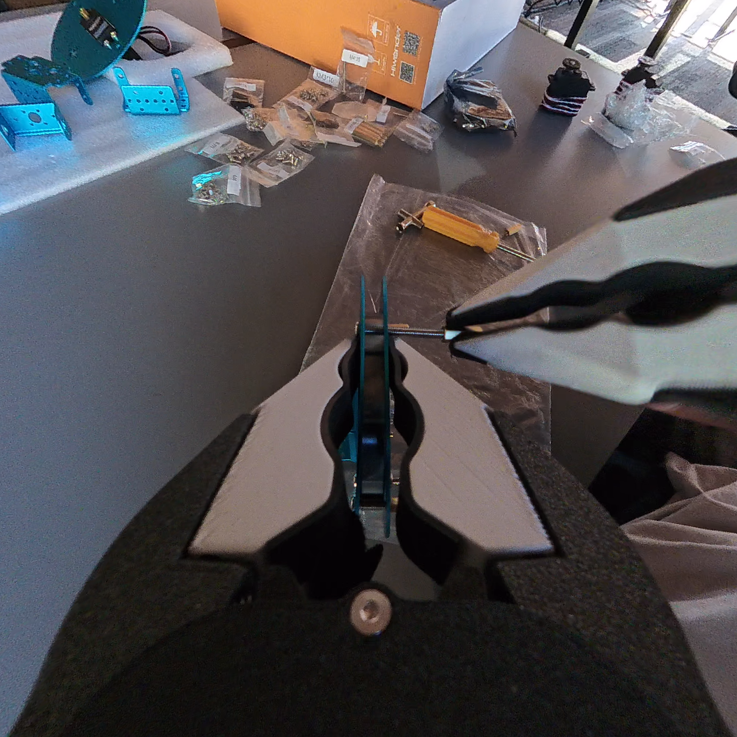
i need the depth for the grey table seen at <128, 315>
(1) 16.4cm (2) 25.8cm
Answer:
2
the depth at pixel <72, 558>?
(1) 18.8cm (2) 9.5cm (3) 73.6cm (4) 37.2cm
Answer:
1
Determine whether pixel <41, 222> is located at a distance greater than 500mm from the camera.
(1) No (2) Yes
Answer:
1
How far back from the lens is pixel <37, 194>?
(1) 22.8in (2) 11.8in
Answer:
2
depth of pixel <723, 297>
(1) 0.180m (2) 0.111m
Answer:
2
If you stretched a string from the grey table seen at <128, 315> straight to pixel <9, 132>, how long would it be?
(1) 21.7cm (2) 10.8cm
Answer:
1
